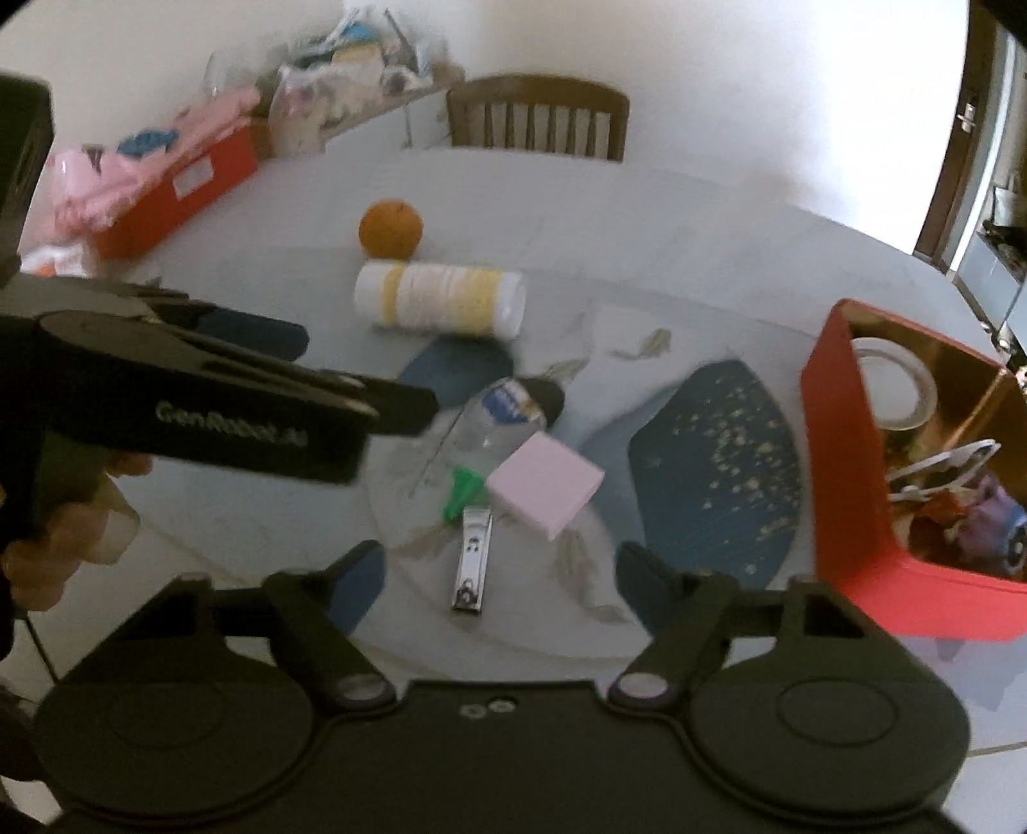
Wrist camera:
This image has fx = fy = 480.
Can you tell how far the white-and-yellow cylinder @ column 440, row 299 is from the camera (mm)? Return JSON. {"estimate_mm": 279}
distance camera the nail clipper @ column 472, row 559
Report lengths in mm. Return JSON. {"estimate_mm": 208}
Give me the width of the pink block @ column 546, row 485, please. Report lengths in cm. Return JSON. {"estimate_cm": 4.3}
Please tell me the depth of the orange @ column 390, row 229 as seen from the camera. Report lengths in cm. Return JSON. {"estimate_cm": 34.9}
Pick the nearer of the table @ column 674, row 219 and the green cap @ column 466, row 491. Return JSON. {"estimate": "green cap"}
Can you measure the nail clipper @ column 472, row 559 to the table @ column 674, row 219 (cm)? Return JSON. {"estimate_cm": 38.6}
